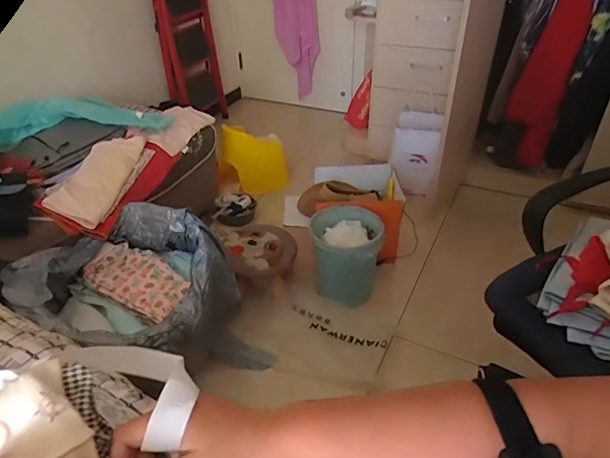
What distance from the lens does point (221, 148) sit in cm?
207.7

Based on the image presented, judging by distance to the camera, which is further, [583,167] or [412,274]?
[583,167]

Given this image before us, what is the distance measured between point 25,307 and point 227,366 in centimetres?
58.2

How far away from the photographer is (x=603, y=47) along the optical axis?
181.6 centimetres

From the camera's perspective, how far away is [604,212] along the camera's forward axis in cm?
196.9

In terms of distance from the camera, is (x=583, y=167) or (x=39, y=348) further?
(x=583, y=167)

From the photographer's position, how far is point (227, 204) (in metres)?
1.98

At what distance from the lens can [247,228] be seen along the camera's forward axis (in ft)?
5.30

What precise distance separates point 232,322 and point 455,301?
0.92 metres

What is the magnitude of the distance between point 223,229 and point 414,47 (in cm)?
118.0

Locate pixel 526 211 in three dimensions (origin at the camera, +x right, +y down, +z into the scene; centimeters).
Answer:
(49.3, -4.0, 101.9)

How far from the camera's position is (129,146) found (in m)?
1.53

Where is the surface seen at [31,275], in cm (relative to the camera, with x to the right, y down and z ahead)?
(-66.1, 11.2, 105.7)

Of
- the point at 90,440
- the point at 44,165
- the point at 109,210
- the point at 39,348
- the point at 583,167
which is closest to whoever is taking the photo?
the point at 90,440

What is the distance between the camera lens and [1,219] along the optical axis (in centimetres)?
113.6

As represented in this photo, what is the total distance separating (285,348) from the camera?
1.39 meters

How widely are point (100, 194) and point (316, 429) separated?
4.016 ft

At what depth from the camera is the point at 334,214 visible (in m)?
1.54

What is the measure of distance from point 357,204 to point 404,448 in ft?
4.16

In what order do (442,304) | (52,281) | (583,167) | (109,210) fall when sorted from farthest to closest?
(583,167) → (442,304) → (109,210) → (52,281)

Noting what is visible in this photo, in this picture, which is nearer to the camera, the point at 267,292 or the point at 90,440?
the point at 90,440

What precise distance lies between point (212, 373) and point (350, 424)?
42.65 inches

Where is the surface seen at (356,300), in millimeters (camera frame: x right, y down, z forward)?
(173, 240, 1519)
